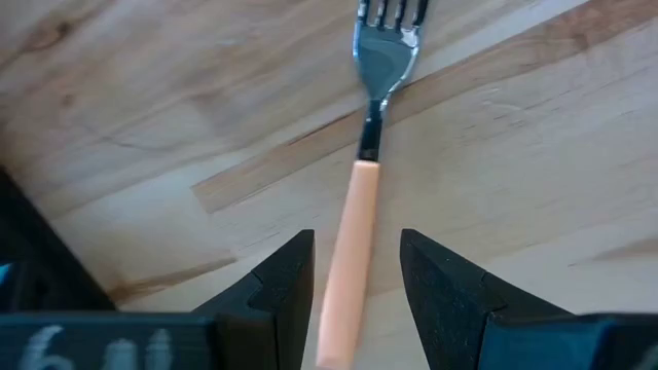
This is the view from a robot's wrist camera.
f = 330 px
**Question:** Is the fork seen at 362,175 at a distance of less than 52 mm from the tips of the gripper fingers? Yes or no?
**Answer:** Yes.

